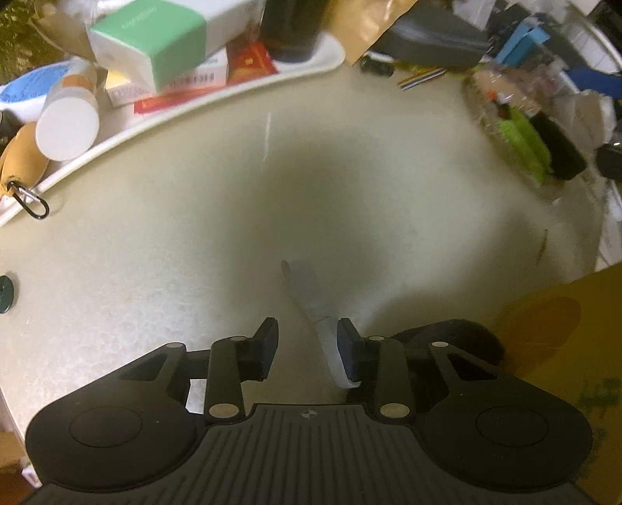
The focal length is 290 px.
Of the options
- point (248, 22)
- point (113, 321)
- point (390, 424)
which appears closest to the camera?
point (390, 424)

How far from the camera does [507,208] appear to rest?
10.80 inches

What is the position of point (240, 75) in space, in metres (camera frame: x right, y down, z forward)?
(-0.063, -0.171, 0.224)

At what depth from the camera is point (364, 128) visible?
0.827ft

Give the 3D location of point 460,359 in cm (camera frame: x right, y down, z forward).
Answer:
(5.0, 3.3, 8.2)

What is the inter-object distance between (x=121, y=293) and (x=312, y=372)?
0.445 ft

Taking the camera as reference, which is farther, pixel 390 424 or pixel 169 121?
pixel 169 121

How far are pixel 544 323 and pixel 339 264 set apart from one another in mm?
162

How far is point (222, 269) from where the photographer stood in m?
0.182

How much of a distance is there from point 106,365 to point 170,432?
0.142 m

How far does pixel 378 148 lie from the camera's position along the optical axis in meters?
0.248

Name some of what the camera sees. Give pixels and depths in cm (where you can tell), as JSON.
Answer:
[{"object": "beige table", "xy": [156, 264], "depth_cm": 17.1}, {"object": "cardboard box", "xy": [564, 350]}]

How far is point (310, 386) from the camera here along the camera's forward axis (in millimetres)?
174

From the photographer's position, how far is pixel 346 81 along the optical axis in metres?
0.270

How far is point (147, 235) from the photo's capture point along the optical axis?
0.175 meters

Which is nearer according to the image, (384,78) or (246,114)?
(246,114)

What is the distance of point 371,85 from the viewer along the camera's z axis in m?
0.278

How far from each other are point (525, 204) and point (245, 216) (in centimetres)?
33.4
